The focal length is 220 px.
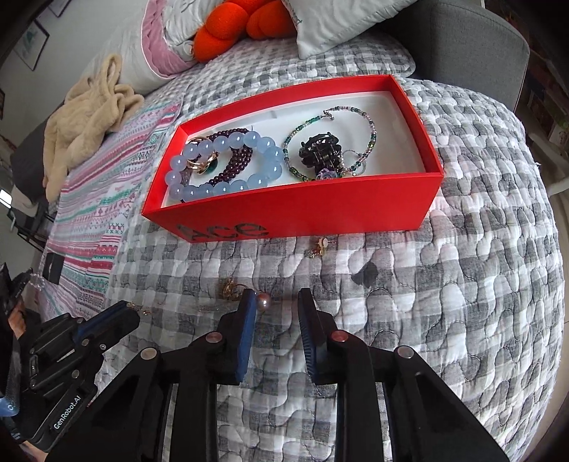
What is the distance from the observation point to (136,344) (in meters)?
0.155

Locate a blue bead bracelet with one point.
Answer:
(228, 160)

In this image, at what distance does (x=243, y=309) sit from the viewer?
100 mm

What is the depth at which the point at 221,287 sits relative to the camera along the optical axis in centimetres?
15.3

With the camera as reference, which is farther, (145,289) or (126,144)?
(126,144)

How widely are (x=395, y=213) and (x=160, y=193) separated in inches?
6.24

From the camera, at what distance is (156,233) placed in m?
0.200

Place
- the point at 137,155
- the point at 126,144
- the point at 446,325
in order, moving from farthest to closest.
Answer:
the point at 126,144 → the point at 137,155 → the point at 446,325

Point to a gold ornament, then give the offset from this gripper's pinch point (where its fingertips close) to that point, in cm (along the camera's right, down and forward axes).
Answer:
(230,288), offset (-3.4, -0.3, 2.0)

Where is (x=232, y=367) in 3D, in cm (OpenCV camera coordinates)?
(-1.6, 4.3, 6.4)

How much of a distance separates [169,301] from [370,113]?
206 millimetres

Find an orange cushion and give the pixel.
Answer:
(228, 24)

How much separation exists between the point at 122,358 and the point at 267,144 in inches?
9.17

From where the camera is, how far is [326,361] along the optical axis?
6.8cm

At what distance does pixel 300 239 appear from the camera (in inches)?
5.77

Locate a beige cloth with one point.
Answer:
(81, 114)

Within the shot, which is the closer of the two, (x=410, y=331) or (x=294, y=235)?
(x=410, y=331)

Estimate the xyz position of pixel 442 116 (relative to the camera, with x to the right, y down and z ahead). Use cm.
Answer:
(15.9, -12.1, 14.1)

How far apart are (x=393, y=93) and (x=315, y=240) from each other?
0.382 ft

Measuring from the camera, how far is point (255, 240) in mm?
159

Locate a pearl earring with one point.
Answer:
[265, 301]

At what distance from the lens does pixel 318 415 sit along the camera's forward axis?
0.096 m
